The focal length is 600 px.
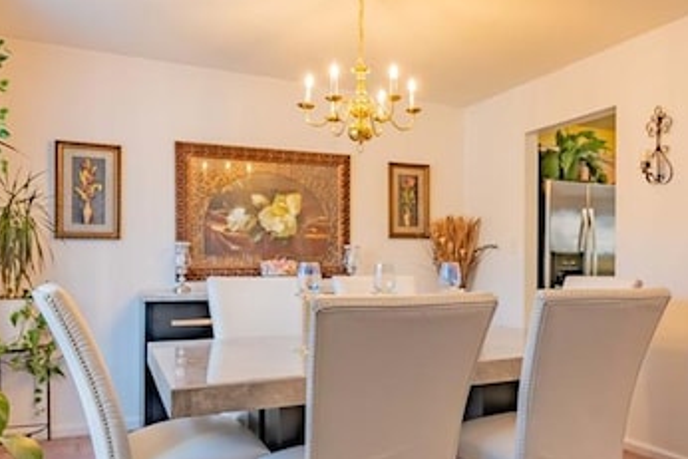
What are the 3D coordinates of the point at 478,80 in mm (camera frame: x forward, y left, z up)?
(4343, -977, 1054)

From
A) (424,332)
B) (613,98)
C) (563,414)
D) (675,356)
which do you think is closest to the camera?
(424,332)

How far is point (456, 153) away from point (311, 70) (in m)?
1.49

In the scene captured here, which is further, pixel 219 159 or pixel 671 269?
pixel 219 159

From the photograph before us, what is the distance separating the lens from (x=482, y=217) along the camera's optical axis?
15.8 ft

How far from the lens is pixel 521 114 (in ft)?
14.5

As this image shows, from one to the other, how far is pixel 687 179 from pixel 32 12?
11.8 ft

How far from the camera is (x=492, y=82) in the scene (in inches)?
172

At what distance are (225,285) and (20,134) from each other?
1.84 m

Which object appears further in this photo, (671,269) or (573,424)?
(671,269)

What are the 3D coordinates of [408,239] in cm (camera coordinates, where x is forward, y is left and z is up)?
(486, -54, -9)

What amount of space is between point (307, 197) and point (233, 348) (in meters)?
2.19

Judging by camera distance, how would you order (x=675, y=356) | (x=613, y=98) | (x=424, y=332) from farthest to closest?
(x=613, y=98) → (x=675, y=356) → (x=424, y=332)

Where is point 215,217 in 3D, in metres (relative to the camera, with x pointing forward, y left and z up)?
(4.33, 0.87, 0.06)

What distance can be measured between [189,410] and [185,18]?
2459 mm

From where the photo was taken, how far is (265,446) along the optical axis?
214cm

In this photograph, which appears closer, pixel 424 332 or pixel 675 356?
pixel 424 332

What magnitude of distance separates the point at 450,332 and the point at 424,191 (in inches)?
137

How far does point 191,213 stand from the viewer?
4280mm

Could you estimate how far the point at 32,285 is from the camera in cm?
386

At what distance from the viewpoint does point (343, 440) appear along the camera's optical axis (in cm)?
150

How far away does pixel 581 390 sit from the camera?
1.81 meters

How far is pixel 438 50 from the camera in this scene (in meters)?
3.77
